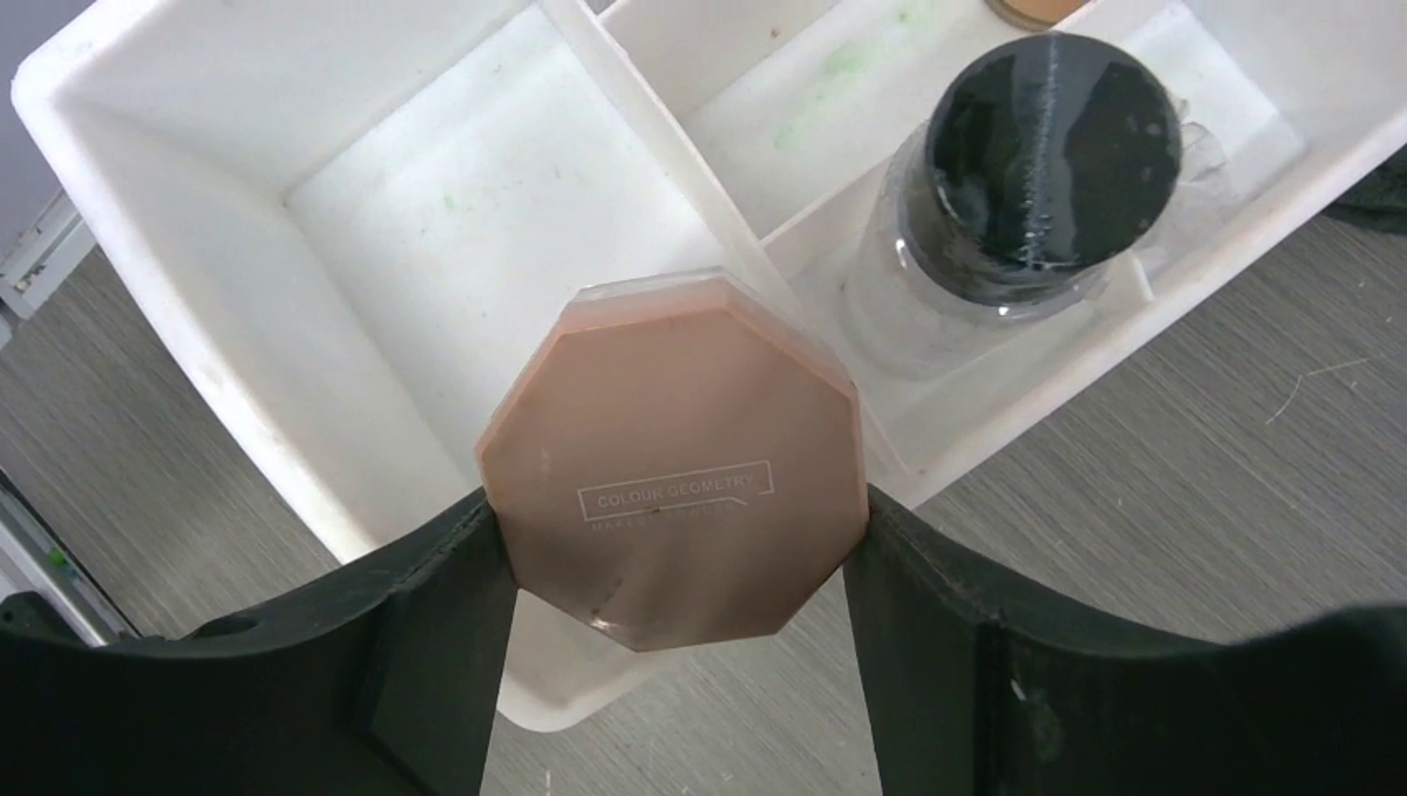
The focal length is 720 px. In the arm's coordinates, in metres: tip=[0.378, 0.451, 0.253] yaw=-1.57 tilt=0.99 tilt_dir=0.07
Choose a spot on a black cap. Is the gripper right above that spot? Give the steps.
Black cap: at (1052, 148)
Where the gripper would land: (680, 493)
Gap right in the picture ≈ 0.052 m
Gap up in the picture ≈ 0.041 m
Picture right, in the arm's axes = (cos(yaw), sin(yaw)) = (cos(-1.57), sin(-1.57)) = (0.001, -1.000)
Picture up, in the arm's axes = (-sin(yaw), cos(yaw)) = (1.000, 0.001)
Move = gap right × picture right + gap up × picture up = 0.052 × (0.001, -1.000) + 0.041 × (1.000, 0.001) = (0.041, -0.052) m
New position = tip + move = (0.378, 0.451) + (0.041, -0.052) = (0.419, 0.399) m
Distance to move = √(0.041² + (-0.052)²) = 0.066 m
Lined up (within 0.02 m)? 0.066 ≥ 0.02, so no
